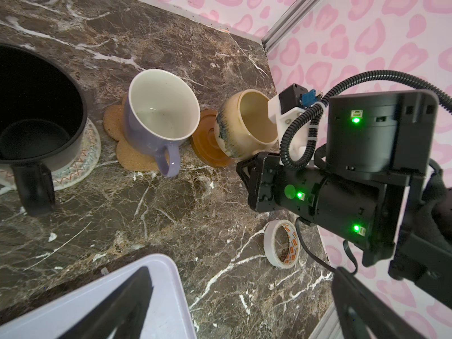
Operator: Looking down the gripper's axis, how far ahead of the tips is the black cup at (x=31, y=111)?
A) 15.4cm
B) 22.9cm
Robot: A
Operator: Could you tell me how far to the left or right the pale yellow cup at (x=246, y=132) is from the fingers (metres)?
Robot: Right by 0.012m.
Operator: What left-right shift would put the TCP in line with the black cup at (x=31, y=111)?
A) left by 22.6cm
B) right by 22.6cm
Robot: A
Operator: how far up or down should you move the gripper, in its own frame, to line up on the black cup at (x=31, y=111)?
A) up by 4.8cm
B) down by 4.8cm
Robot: A
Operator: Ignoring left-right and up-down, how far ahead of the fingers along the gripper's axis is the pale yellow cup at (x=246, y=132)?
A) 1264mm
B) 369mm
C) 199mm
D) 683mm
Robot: C
